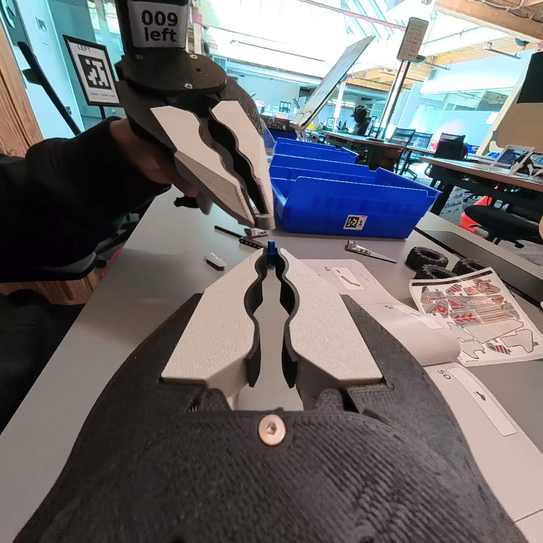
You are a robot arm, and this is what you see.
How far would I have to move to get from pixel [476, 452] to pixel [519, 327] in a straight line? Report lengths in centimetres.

Straight line: 18.4 centimetres.

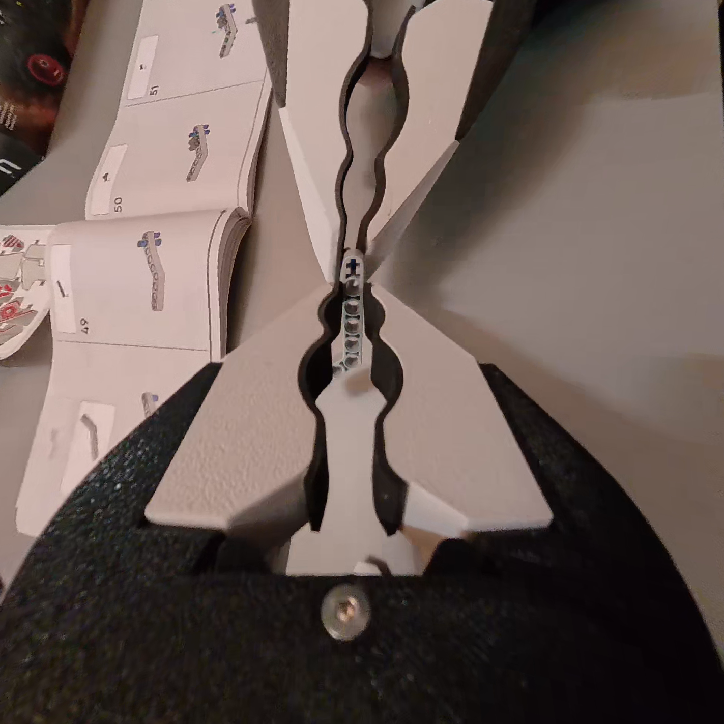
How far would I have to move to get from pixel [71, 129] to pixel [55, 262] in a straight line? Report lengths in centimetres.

Straight line: 13.3 centimetres.

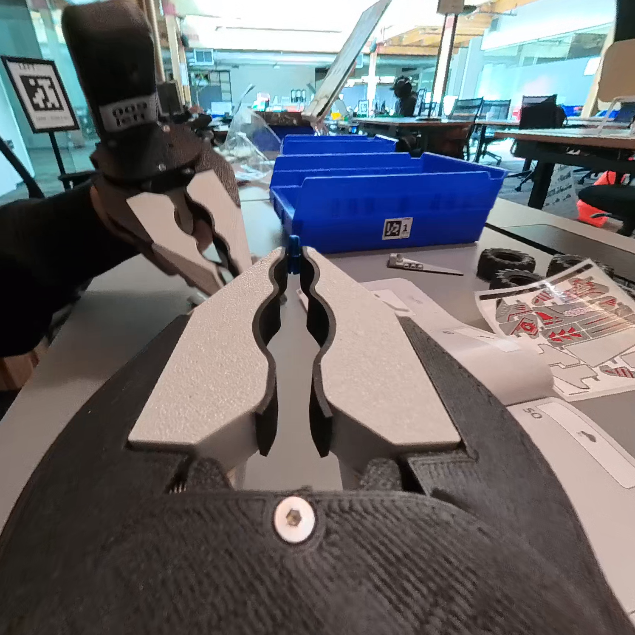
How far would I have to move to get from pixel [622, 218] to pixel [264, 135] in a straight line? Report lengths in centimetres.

Straight line: 206.6 centimetres.

